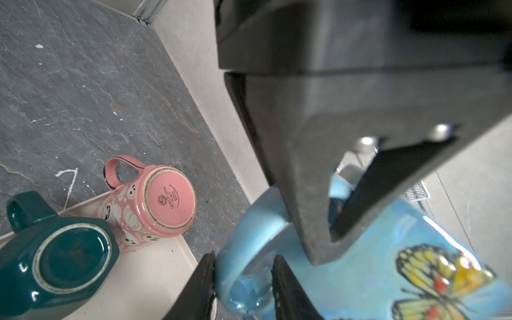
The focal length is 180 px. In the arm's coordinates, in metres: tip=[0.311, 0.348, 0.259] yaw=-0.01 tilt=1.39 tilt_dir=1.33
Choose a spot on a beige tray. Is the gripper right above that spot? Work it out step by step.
Beige tray: pixel (148, 277)
Going straight down, the gripper lands at: (242, 262)
Gap right in the picture ≈ 0.076 m (as if seen from straight overhead; perspective puts the point's pixel left of the landing spot)
Gap up in the picture ≈ 0.050 m (as if seen from straight overhead; perspective puts the point's pixel below the landing spot)
Picture right, in the arm's axes = (cos(yaw), sin(yaw)) = (cos(-0.01), sin(-0.01)) = (1.000, -0.010)
Picture up, in the arm's axes = (-sin(yaw), cos(yaw)) = (0.010, 1.000)
Move = gap right × picture right + gap up × picture up = 0.076 × (1.000, -0.010) + 0.050 × (0.010, 1.000) = (0.076, 0.049) m
Target = tip + move = (0.311, 0.348) + (0.076, 0.049) = (0.387, 0.397) m
Length of the move = √(0.076² + 0.049²) = 0.090 m
Lined up (within 0.02 m)? 0.090 ≥ 0.02, so no
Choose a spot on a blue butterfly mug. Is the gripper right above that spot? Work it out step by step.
Blue butterfly mug: pixel (406, 274)
Going straight down, the gripper lands at: (242, 262)
Gap right in the picture ≈ 0.026 m
Gap up in the picture ≈ -0.011 m
Picture right, in the arm's axes = (cos(yaw), sin(yaw)) = (cos(-0.01), sin(-0.01)) = (1.000, -0.010)
Picture up, in the arm's axes = (-sin(yaw), cos(yaw)) = (0.010, 1.000)
Move = gap right × picture right + gap up × picture up = 0.026 × (1.000, -0.010) + (-0.011) × (0.010, 1.000) = (0.026, -0.011) m
Target = tip + move = (0.311, 0.348) + (0.026, -0.011) = (0.337, 0.337) m
Length of the move = √(0.026² + (-0.011)²) = 0.028 m
Lined up (within 0.02 m)? 0.028 ≥ 0.02, so no
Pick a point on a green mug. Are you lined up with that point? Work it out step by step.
Green mug: pixel (59, 257)
Going straight down, the gripper lands at: (242, 262)
Gap right in the picture ≈ -0.052 m
Gap up in the picture ≈ 0.017 m
Picture right, in the arm's axes = (cos(yaw), sin(yaw)) = (cos(-0.01), sin(-0.01)) = (1.000, -0.010)
Picture up, in the arm's axes = (-sin(yaw), cos(yaw)) = (0.010, 1.000)
Move = gap right × picture right + gap up × picture up = -0.052 × (1.000, -0.010) + 0.017 × (0.010, 1.000) = (-0.052, 0.018) m
Target = tip + move = (0.311, 0.348) + (-0.052, 0.018) = (0.259, 0.366) m
Length of the move = √((-0.052)² + 0.018²) = 0.055 m
Lined up (within 0.02 m)? 0.055 ≥ 0.02, so no
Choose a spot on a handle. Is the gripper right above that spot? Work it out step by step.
Handle: pixel (112, 181)
Going straight down, the gripper lands at: (242, 262)
Gap right in the picture ≈ -0.036 m
Gap up in the picture ≈ 0.141 m
Picture right, in the arm's axes = (cos(yaw), sin(yaw)) = (cos(-0.01), sin(-0.01)) = (1.000, -0.010)
Picture up, in the arm's axes = (-sin(yaw), cos(yaw)) = (0.010, 1.000)
Move = gap right × picture right + gap up × picture up = -0.036 × (1.000, -0.010) + 0.141 × (0.010, 1.000) = (-0.035, 0.141) m
Target = tip + move = (0.311, 0.348) + (-0.035, 0.141) = (0.276, 0.489) m
Length of the move = √((-0.035)² + 0.141²) = 0.145 m
Lined up (within 0.02 m)? 0.145 ≥ 0.02, so no
